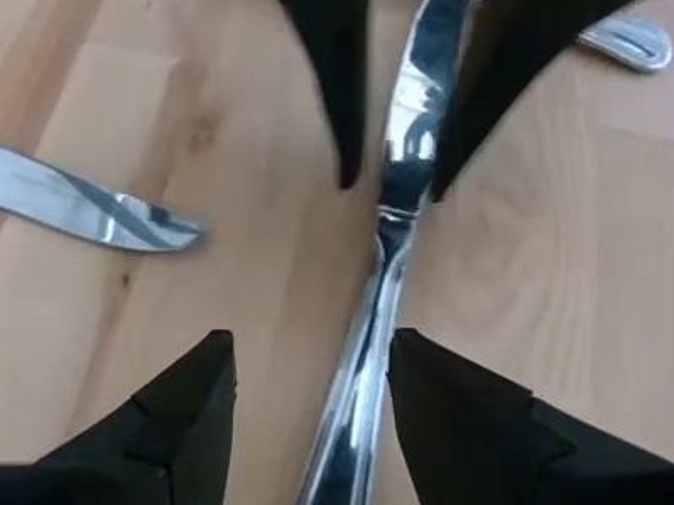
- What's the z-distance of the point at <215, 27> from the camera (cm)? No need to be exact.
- Roughly 21 cm.
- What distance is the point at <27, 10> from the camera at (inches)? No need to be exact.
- That's 8 in.
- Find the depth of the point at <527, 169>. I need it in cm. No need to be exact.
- Roughly 20 cm from the viewpoint.
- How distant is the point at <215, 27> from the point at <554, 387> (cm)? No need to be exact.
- I get 17 cm.
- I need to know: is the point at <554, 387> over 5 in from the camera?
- Yes
